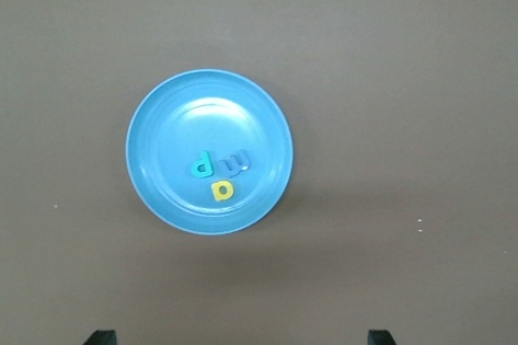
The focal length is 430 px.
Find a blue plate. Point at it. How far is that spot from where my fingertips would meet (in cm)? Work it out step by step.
Where the fingertips would meet: at (244, 339), depth ≈ 16.4 cm
Blue plate: at (209, 149), depth ≈ 52.0 cm
Ahead = object depth - fingertip depth = 52.0 - 16.4 = 35.6 cm
Right of the fingertips ≈ -6.4 cm
Down from the fingertips ≈ -9.8 cm
Total distance = √(ahead² + right² + down²) = √(35.6² + (-6.4)² + (-9.8)²) = 37.5 cm
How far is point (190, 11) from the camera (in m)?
0.498
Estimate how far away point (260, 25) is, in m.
0.502
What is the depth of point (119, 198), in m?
0.535
